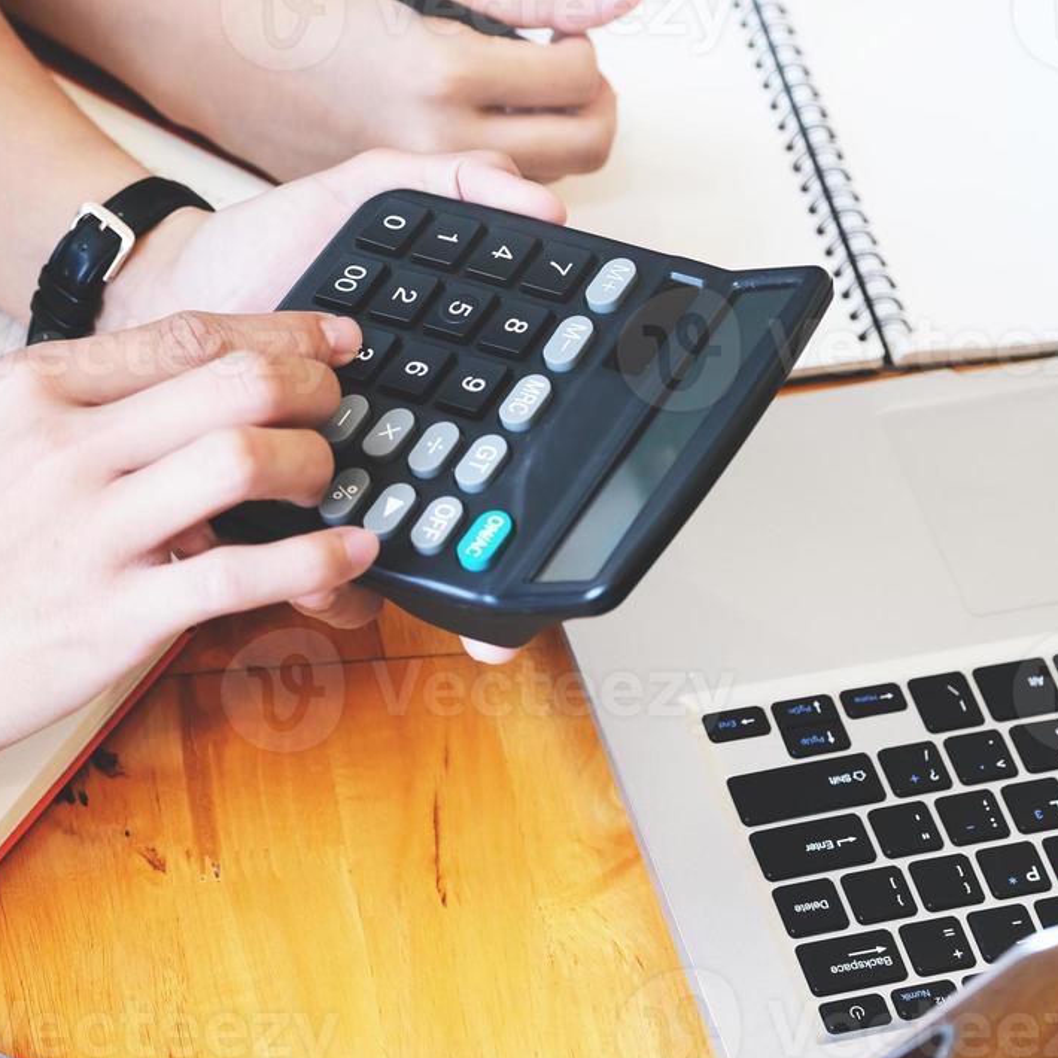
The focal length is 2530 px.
Depth check: which is nearer the camera, the calculator at (529, 404) or the open notebook at (884, 58)?
(A) the calculator
(B) the open notebook
A
What's the overall length of the calculator at (529, 404)?
(A) 13 in
(B) 7 in
(C) 9 in
B
Give the depth of the black wristwatch relative to the camera.
(A) 14 in
(B) 59 in
(C) 29 in
(D) 7 in
C
